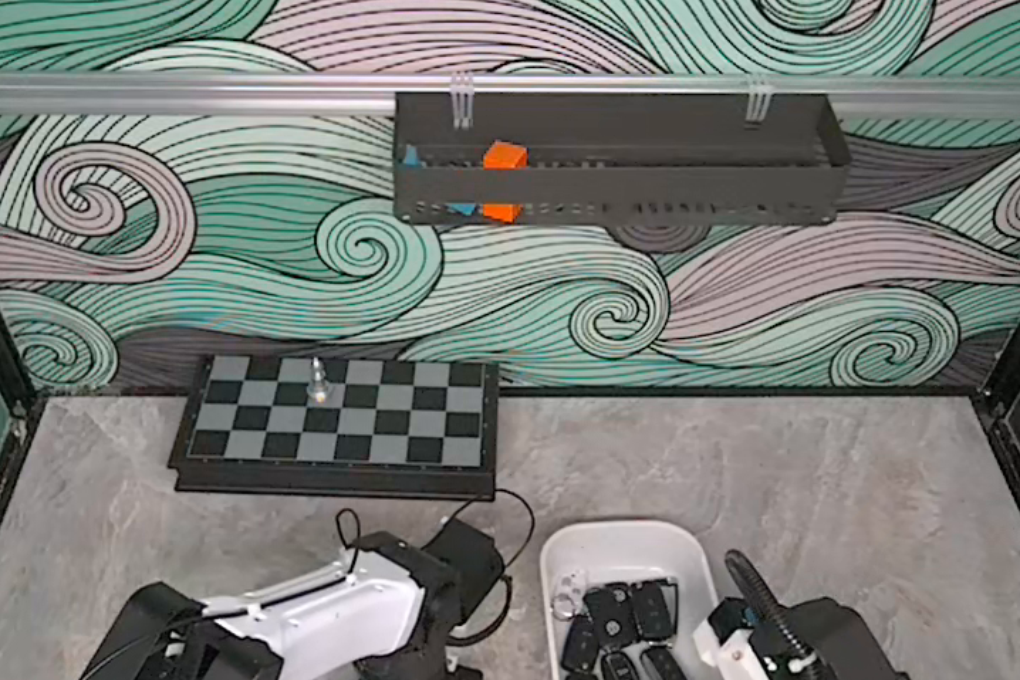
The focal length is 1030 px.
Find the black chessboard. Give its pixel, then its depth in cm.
(252, 425), 116.8 cm
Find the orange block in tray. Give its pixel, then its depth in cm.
(499, 155), 88.0 cm
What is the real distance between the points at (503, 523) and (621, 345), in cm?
27.9
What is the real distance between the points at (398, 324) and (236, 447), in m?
0.24
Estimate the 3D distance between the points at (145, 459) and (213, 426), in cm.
9.6
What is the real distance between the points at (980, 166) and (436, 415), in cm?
61.7
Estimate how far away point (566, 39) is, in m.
0.95
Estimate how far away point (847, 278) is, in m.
1.16
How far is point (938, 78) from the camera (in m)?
0.97
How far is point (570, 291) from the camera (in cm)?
118.0
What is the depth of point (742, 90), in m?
0.95
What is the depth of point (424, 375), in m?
1.21
